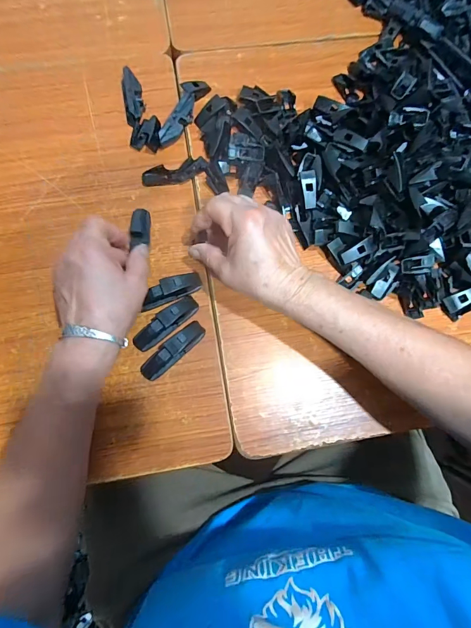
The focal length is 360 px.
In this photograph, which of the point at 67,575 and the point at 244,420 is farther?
the point at 244,420

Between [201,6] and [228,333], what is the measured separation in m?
0.45

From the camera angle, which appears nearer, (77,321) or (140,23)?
(77,321)

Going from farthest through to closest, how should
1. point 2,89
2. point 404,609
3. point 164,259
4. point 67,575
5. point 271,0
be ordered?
1. point 271,0
2. point 2,89
3. point 164,259
4. point 67,575
5. point 404,609

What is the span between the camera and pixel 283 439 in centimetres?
36.2

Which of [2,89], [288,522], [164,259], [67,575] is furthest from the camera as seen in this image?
[2,89]

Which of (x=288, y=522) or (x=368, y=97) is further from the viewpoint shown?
(x=368, y=97)

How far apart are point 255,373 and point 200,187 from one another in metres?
0.22

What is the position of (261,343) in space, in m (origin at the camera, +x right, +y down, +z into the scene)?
(0.028, 0.031, 0.384)

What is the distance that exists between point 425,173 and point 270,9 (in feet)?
1.08

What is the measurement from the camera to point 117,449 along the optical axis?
0.35m

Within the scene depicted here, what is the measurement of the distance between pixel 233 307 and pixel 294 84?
1.032 ft

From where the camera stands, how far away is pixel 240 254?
324 millimetres

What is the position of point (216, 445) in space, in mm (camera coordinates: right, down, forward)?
(-19, 131, 361)

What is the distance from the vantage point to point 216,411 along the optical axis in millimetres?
368

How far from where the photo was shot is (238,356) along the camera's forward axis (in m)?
0.38

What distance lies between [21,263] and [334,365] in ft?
1.19

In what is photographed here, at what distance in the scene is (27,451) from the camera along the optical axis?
27.5 cm

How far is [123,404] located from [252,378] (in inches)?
5.26

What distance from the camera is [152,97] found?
17.94 inches

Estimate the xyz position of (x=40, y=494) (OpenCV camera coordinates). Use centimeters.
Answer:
(-14.7, 13.5, 27.1)

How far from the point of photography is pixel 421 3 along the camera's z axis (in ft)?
1.60

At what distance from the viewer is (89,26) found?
1.570 ft
